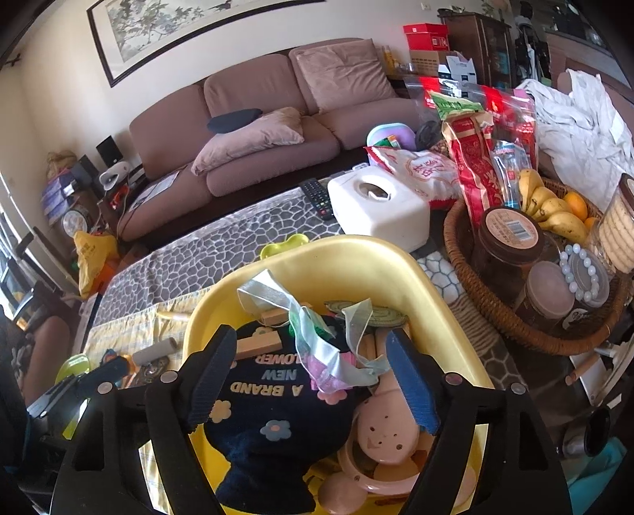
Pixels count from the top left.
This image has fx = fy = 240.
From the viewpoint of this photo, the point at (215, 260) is 522 mm away.
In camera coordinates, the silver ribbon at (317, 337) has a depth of 165 mm.
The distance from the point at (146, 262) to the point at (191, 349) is 589 mm.
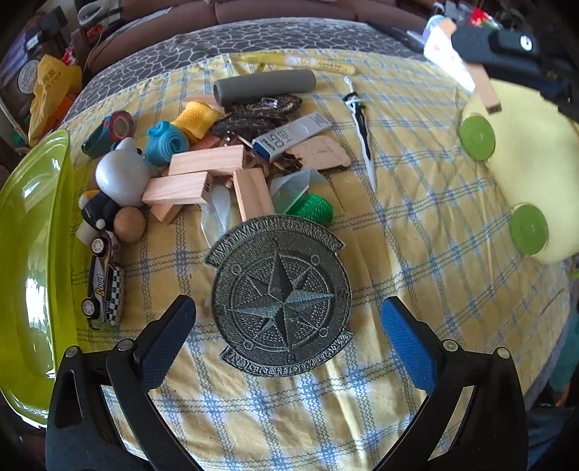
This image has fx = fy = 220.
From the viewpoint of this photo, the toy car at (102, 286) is 98 mm away.
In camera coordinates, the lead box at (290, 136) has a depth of 153 mm.
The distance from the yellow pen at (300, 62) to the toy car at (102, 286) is 299 mm.
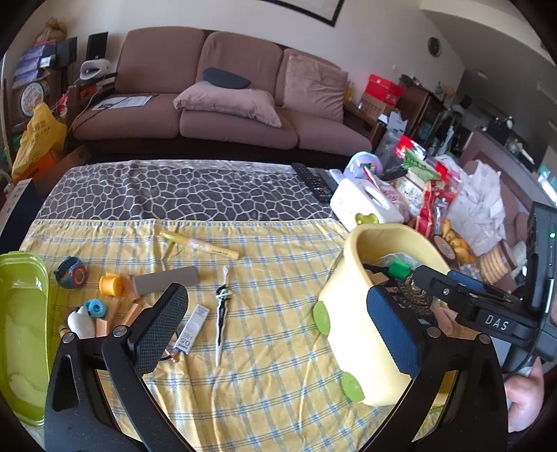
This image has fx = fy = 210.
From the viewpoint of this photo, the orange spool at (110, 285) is 224 mm away.
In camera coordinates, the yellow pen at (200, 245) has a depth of 348 mm.
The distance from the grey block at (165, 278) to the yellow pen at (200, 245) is 91 mm.
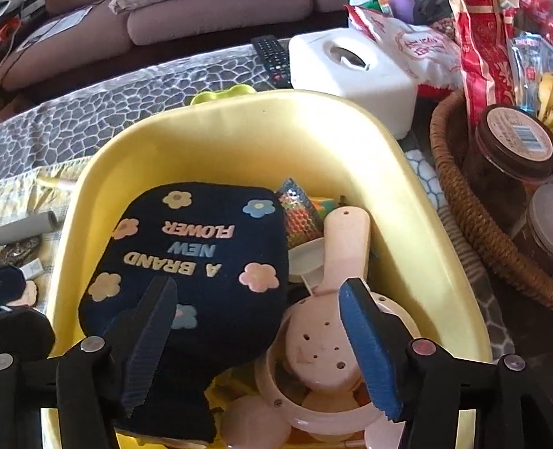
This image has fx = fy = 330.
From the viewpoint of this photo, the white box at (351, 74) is 337 mm away.
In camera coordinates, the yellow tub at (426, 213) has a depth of 160 mm.
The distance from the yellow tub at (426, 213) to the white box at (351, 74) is 240 mm.
